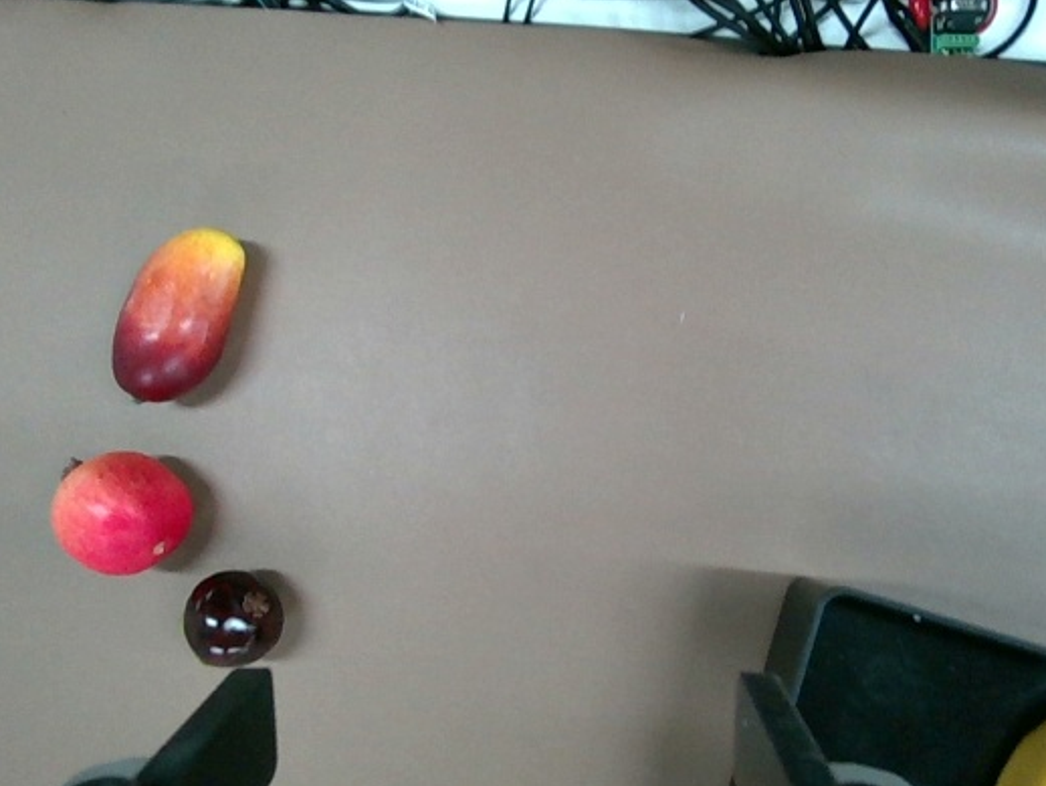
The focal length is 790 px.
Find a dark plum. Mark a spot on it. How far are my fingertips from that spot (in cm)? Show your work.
Where the fingertips would meet: at (504, 712), depth ≈ 16.4 cm
Dark plum: at (229, 617), depth ≈ 48.2 cm
Ahead = object depth − fingertip depth = 48.2 − 16.4 = 31.8 cm
Right of the fingertips ≈ -19.0 cm
Down from the fingertips ≈ 6.2 cm
Distance = √(ahead² + right² + down²) = √(31.8² + (-19.0)² + 6.2²) = 37.6 cm
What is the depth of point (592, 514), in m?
0.517
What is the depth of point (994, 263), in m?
0.503
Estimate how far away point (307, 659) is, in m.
0.528
